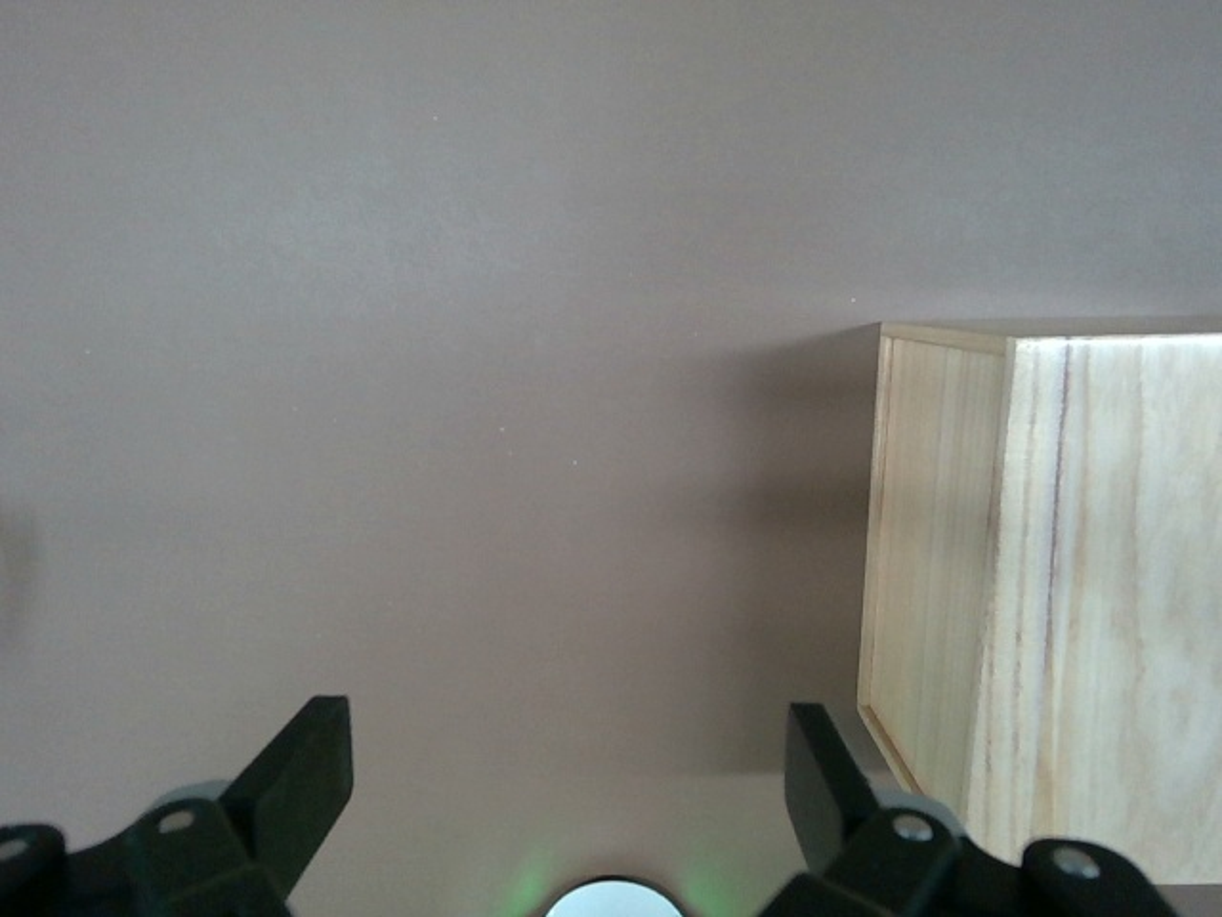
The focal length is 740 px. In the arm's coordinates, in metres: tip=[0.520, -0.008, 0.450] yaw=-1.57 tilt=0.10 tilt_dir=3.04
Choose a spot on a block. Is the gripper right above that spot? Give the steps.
Block: at (1041, 682)
Going straight down, the gripper lands at: (609, 438)
Offset right in the picture ≈ 0.256 m
Offset up in the picture ≈ -0.119 m
Picture right, in the arm's axes = (cos(yaw), sin(yaw)) = (cos(-1.57), sin(-1.57)) = (0.001, -1.000)
Picture up, in the arm's axes = (-sin(yaw), cos(yaw)) = (1.000, 0.001)
Move = offset right * picture right + offset up * picture up = 0.256 * (0.001, -1.000) + (-0.119) * (1.000, 0.001) = (-0.119, -0.256) m
Target = tip + move = (0.520, -0.008) + (-0.119, -0.256) = (0.401, -0.264) m
Length of the move = sqrt((-0.119)^2 + (-0.256)^2) = 0.282 m
Lined up (within 0.02 m)? 0.282 >= 0.02, so no
